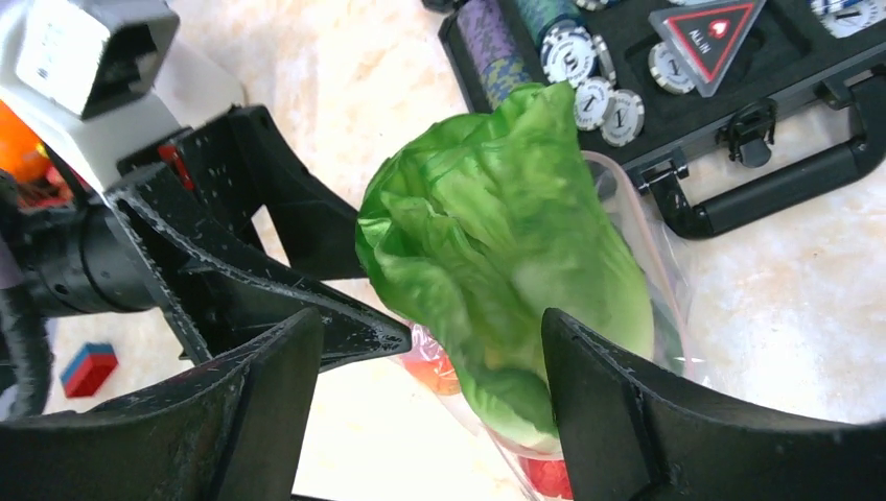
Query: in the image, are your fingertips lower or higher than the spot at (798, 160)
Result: Lower
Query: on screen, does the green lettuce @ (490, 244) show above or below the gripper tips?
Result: Above
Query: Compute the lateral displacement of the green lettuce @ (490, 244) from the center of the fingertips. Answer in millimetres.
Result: right: 21
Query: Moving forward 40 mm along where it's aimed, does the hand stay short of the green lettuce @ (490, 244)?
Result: No
